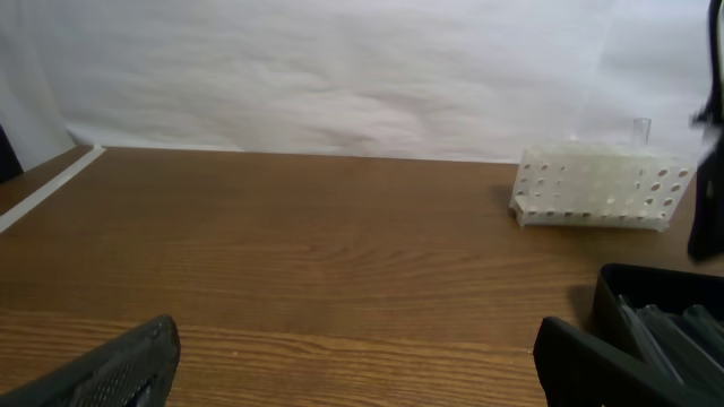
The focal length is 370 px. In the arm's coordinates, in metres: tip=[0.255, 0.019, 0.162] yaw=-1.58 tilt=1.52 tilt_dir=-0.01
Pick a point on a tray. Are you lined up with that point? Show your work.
Tray: pixel (668, 304)
Spot straight below the gripper: below the image
Error right in the image: about 0.283 m
Error up in the image: about 0.185 m
Image right, in the arm's axes = (cos(yaw), sin(yaw)) = (cos(-1.58), sin(-1.58)) = (-0.009, -1.000)
Image up, in the arm's axes = (-sin(yaw), cos(yaw)) = (1.000, -0.009)
Move = error right * image right + error up * image up = 0.283 * (-0.009, -1.000) + 0.185 * (1.000, -0.009) = (0.182, -0.285) m
Target = tip + move = (0.255, 0.019) + (0.182, -0.285) = (0.437, -0.266) m
Length of the move = sqrt(0.182^2 + (-0.285)^2) = 0.338 m
Lined up (within 0.02 m)? 0.338 >= 0.02, so no
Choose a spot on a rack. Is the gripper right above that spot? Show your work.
Rack: pixel (600, 187)
Spot straight below the gripper: below the image
Error right in the image: about 0.283 m
Error up in the image: about 0.326 m
Image right, in the arm's axes = (cos(yaw), sin(yaw)) = (cos(-1.58), sin(-1.58)) = (-0.009, -1.000)
Image up, in the arm's axes = (-sin(yaw), cos(yaw)) = (1.000, -0.009)
Move = error right * image right + error up * image up = 0.283 * (-0.009, -1.000) + 0.326 * (1.000, -0.009) = (0.323, -0.286) m
Target = tip + move = (0.255, 0.019) + (0.323, -0.286) = (0.578, -0.267) m
Length of the move = sqrt(0.323^2 + (-0.286)^2) = 0.431 m
Lined up (within 0.02 m)? 0.431 >= 0.02, so no
